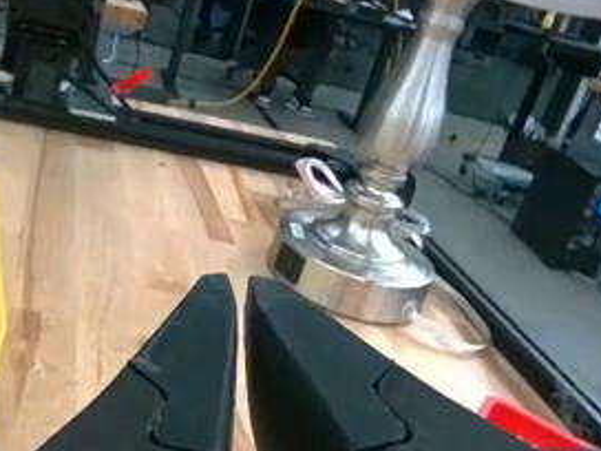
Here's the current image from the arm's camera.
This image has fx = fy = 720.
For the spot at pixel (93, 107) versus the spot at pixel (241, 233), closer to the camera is the spot at pixel (241, 233).
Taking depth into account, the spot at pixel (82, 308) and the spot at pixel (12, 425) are 4.7 inches apart.
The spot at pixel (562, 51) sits 167.0 inches from the camera.
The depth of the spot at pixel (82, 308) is 17.2 inches.
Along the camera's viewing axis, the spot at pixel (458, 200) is 164.8 inches out.
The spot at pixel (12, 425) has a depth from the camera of 12.8 inches.
